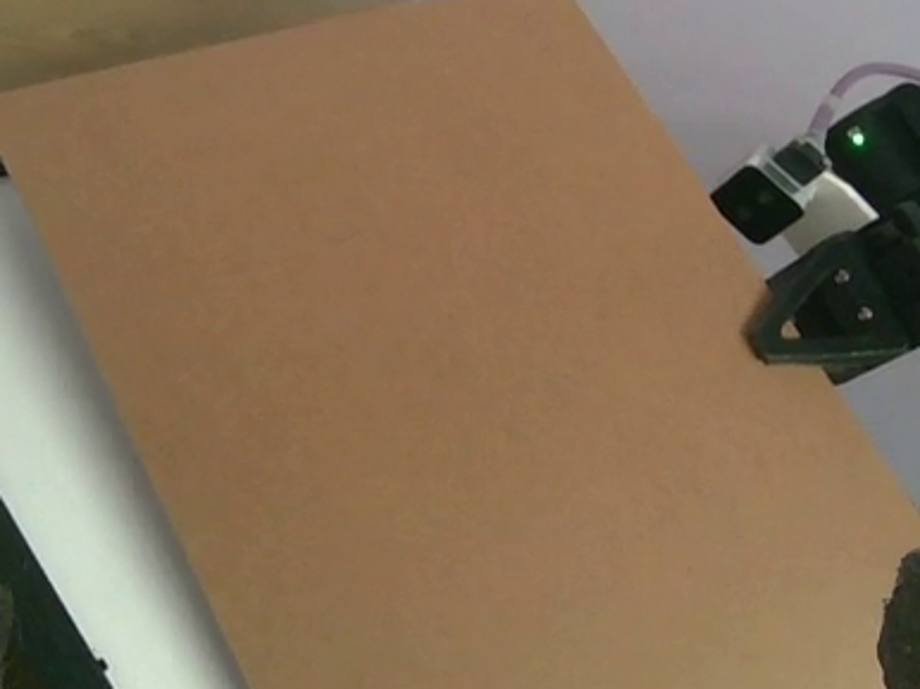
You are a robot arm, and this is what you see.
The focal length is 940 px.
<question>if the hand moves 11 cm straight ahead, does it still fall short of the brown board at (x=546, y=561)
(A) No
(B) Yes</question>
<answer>(B) Yes</answer>
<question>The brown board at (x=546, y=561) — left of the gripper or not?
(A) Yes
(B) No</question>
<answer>(B) No</answer>
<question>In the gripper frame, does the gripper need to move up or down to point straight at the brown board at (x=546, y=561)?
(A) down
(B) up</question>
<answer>(A) down</answer>
